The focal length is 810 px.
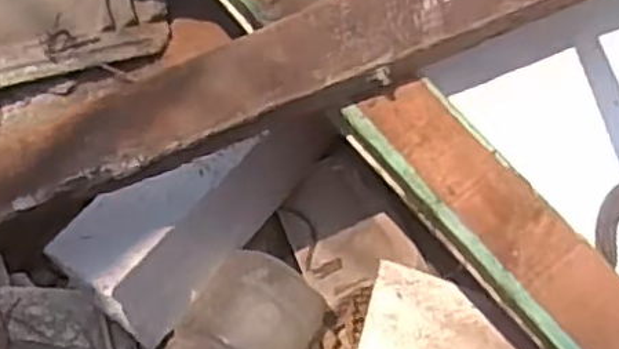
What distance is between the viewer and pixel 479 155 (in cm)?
53.8

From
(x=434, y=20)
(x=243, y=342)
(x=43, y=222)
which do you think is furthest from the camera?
(x=43, y=222)

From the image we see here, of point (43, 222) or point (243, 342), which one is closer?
point (243, 342)

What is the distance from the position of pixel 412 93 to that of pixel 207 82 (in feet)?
0.449

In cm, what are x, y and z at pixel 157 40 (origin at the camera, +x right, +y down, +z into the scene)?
(-14.4, -12.7, 75.2)

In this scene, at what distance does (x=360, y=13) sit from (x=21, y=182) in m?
0.246

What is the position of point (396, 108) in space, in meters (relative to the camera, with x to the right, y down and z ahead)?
(0.056, -0.044, 0.545)

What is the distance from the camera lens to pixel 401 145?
540mm

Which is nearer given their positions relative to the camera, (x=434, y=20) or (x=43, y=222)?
(x=434, y=20)

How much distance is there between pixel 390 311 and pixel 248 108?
0.265 metres

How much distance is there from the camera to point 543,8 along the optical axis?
0.525m

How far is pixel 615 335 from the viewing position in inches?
20.06

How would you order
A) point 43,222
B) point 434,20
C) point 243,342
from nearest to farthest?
point 434,20
point 243,342
point 43,222

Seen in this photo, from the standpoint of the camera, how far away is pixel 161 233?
2.000ft

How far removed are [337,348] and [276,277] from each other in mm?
97

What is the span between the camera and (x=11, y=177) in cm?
51.1

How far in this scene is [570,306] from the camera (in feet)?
1.681

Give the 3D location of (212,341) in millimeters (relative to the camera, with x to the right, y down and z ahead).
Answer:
(-76, 130, 625)

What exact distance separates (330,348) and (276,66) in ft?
0.973

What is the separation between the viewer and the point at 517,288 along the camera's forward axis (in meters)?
0.517

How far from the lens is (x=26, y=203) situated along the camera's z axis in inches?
20.06

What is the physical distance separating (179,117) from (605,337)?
0.293 meters
